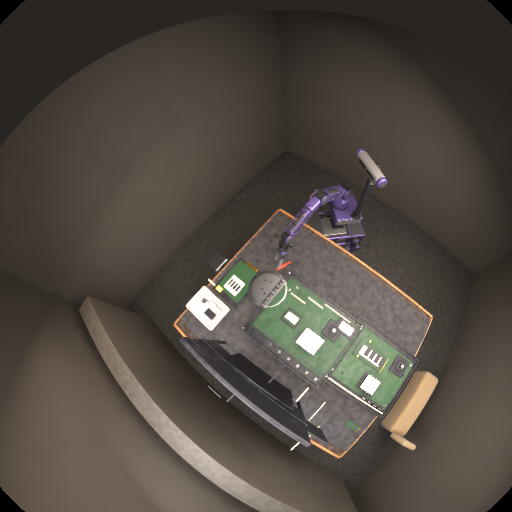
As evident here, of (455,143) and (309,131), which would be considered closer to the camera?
(455,143)

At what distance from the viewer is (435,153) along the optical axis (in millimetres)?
1475

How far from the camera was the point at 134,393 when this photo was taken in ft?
3.33

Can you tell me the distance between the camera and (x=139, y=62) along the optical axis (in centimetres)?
89.0

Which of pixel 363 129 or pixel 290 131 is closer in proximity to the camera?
pixel 363 129

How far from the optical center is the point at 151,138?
4.794ft

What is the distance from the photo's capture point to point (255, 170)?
9.788 feet

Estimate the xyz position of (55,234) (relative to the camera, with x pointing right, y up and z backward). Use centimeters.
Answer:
(-168.3, 18.1, -116.0)

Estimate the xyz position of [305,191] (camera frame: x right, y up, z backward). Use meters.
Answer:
(0.710, 0.925, -2.826)

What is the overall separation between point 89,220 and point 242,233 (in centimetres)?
179.7

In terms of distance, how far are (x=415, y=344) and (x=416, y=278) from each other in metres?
1.26

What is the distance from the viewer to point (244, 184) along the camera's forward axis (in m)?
2.99

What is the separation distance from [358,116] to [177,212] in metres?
2.46

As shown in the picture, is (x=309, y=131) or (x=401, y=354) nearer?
(x=401, y=354)

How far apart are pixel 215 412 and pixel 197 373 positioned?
609mm

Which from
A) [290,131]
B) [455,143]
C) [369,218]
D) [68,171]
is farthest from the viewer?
[290,131]

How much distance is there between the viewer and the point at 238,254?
5.619 ft

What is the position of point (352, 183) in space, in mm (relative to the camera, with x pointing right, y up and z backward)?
(1475, 1108, -2812)

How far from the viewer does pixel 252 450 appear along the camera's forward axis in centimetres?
113.6

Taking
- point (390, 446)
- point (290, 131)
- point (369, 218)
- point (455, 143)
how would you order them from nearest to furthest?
point (455, 143) < point (390, 446) < point (369, 218) < point (290, 131)

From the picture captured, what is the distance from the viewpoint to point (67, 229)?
1.25m

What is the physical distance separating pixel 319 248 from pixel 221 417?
1.68 meters

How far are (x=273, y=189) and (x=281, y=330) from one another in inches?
83.49
